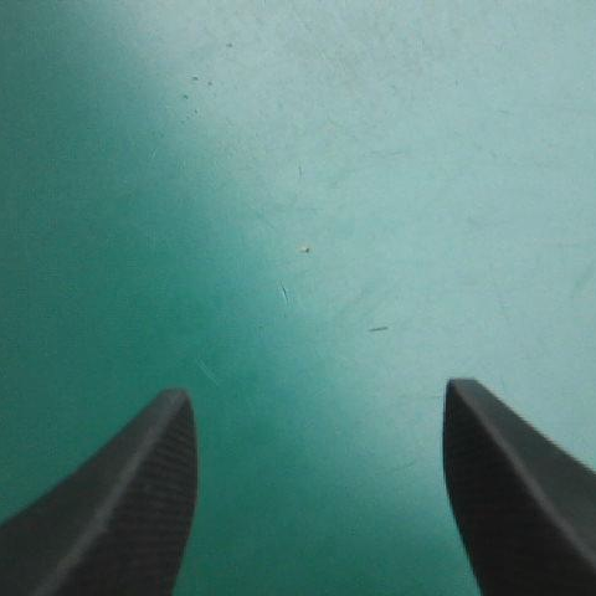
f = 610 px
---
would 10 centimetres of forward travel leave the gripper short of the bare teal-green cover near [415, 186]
yes
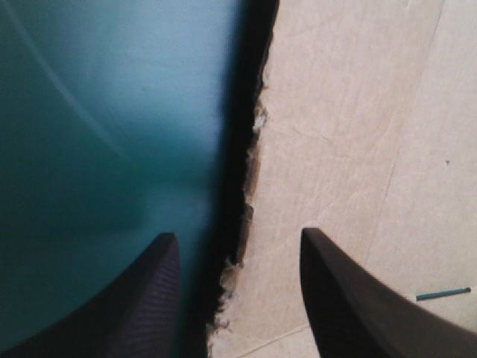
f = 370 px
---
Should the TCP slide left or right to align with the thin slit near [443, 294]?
right
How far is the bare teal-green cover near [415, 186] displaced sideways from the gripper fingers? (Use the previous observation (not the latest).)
5.6 centimetres right
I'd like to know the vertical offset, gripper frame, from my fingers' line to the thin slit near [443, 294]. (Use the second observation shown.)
10.7 centimetres down
